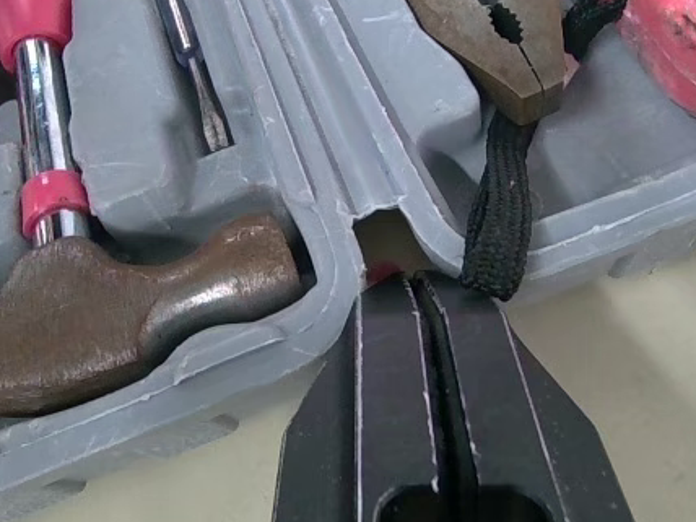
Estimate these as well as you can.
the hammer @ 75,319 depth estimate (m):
0.100
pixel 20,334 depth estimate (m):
0.098
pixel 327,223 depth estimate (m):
0.100
